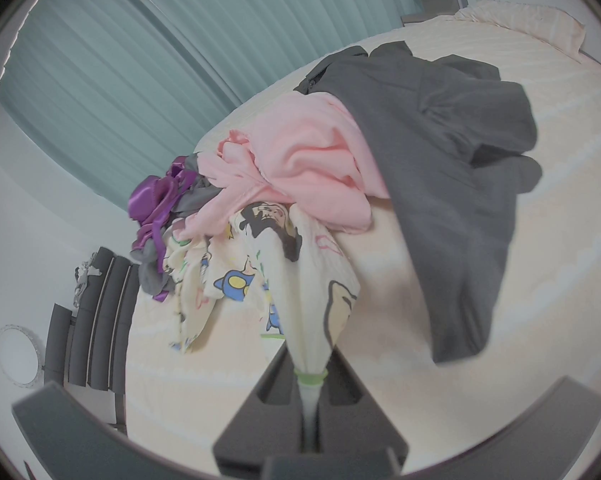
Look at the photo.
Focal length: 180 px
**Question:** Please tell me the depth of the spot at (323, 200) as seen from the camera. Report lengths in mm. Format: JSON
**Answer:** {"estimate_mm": 120}

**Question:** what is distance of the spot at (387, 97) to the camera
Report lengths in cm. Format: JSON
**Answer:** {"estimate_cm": 10.8}

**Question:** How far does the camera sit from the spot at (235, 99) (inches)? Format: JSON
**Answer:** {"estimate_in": 40.6}

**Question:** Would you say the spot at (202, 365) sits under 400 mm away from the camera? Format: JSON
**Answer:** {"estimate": true}

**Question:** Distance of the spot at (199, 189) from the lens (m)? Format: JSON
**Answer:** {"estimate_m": 0.202}

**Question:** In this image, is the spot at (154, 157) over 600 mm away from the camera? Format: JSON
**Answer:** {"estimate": true}

